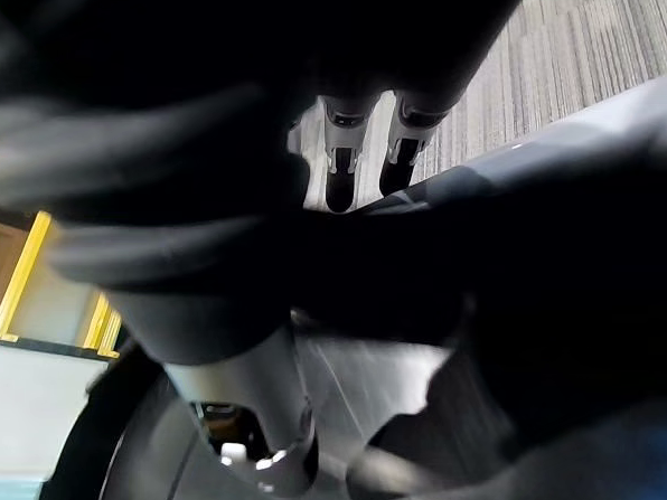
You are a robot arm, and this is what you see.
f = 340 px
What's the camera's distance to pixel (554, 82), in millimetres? 577 mm
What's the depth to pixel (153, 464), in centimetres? 17.0 cm
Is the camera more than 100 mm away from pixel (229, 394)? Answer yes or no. no
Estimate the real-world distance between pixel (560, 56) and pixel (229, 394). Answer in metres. 0.741 m
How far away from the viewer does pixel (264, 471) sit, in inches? 3.0 in
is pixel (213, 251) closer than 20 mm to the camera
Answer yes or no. no
